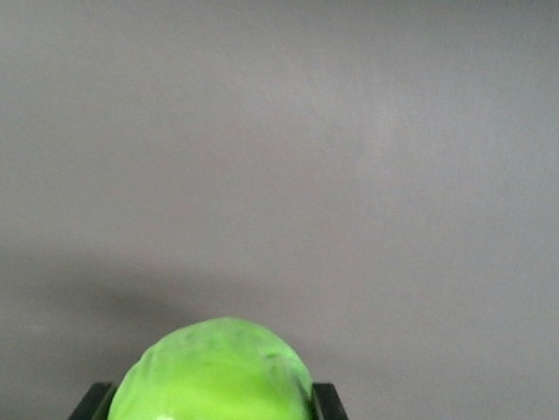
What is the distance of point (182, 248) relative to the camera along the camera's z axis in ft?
1.189

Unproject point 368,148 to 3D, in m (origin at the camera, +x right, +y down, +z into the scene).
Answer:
(0.065, -0.045, 0.370)

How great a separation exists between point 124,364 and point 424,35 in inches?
13.22

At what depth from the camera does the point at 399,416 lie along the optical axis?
1.264 feet

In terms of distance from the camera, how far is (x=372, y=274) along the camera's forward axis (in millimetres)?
376

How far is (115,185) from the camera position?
0.355 m

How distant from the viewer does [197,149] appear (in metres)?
0.359

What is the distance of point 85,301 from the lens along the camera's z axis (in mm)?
359

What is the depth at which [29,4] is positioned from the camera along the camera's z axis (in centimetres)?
34.2

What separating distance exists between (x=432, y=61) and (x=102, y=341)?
1.070 ft

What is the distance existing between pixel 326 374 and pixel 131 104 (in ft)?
0.836

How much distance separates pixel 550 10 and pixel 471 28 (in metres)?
0.058

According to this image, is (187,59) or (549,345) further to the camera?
(549,345)

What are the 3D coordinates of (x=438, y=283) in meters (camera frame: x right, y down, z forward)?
(0.122, 0.057, 0.381)

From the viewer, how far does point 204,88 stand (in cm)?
35.7

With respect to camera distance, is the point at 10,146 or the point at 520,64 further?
the point at 520,64

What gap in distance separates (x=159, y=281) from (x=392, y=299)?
18.1 centimetres

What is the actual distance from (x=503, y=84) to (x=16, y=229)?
1.247 feet

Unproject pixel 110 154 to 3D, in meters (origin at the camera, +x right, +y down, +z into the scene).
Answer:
(-0.126, -0.041, 0.354)

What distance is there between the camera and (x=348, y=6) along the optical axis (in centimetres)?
36.3

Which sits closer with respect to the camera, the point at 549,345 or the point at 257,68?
the point at 257,68
